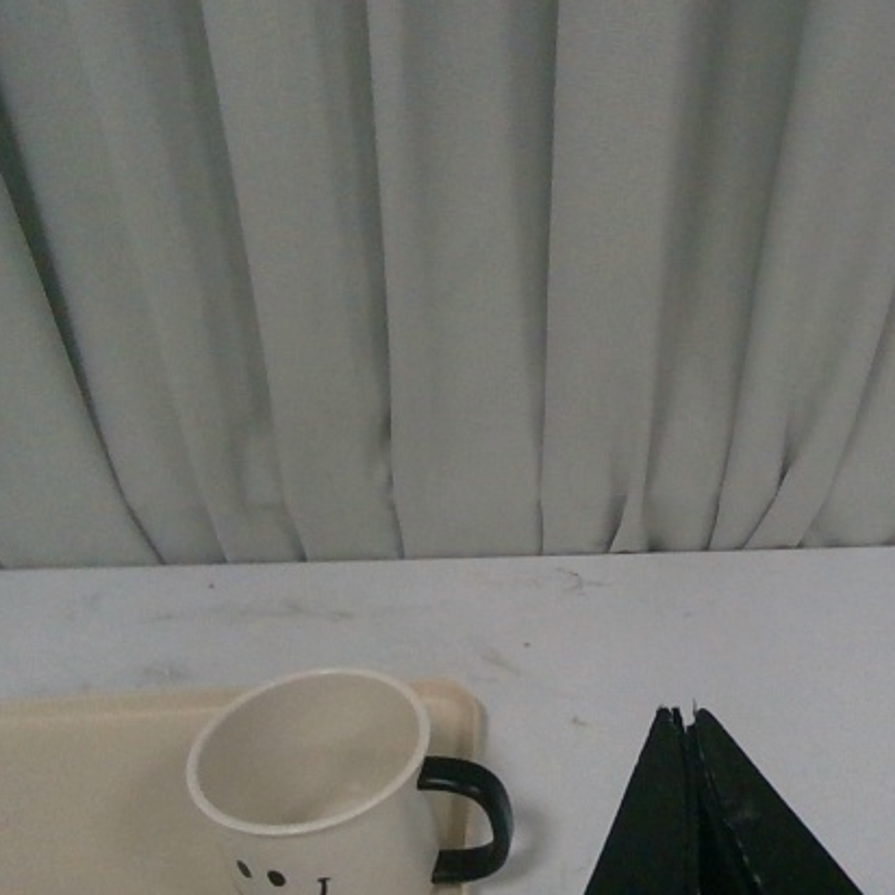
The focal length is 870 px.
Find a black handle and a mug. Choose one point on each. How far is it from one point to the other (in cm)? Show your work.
Black handle: at (470, 780), depth ≈ 34.9 cm
Mug: at (309, 772), depth ≈ 41.1 cm
Gap in the image plane ≈ 8.6 cm
Depth gap = 41.1 − 34.9 = 6.2 cm
Total distance = √(gap in the image plane² + depth gap²) = √(8.6² + 6.2²) = 10.6 cm
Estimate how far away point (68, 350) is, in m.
0.546
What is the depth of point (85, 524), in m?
0.610
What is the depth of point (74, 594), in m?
0.610
